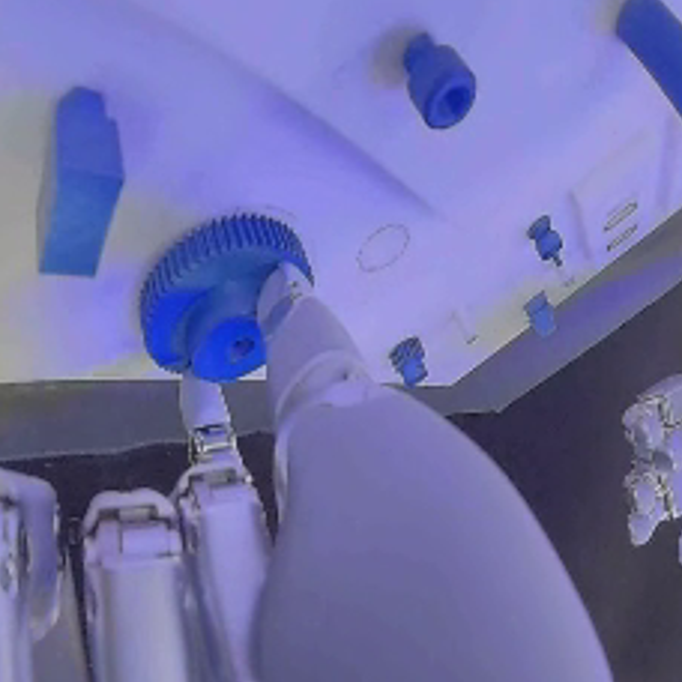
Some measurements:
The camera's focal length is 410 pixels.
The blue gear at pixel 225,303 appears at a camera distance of 12 centimetres.
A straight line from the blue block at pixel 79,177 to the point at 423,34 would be 7 centimetres long.
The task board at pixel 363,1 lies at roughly 7 centimetres from the camera.
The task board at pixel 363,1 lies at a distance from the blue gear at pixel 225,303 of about 8 centimetres.
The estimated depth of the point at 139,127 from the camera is 8 centimetres.
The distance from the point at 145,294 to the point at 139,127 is 5 centimetres.
